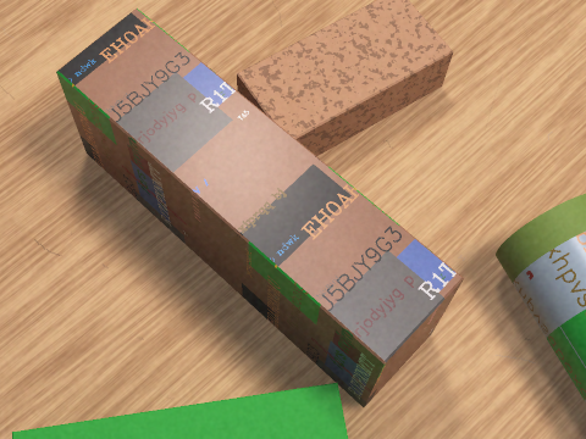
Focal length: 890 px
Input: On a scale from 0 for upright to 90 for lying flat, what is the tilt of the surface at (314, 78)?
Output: 90 degrees.
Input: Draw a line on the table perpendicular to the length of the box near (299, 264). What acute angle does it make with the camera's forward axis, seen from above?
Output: 43 degrees.
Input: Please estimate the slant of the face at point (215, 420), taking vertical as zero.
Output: 90 degrees.
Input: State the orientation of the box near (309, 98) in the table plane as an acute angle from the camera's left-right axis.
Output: 33 degrees.
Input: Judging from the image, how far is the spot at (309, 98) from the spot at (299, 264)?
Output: 4.3 inches.
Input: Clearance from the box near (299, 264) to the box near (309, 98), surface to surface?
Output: 0.6 inches.
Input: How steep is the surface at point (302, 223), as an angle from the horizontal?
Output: 0 degrees.
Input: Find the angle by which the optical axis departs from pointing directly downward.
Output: 25 degrees.
